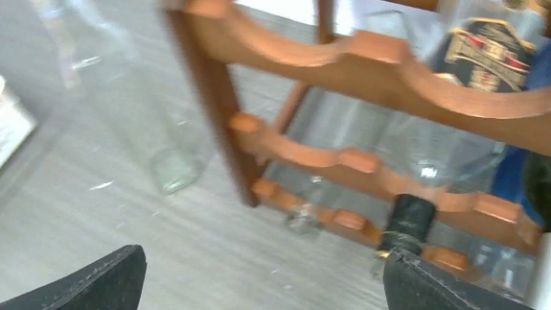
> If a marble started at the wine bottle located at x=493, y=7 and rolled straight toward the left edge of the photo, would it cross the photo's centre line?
yes
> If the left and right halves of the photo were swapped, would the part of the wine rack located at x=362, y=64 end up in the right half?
no
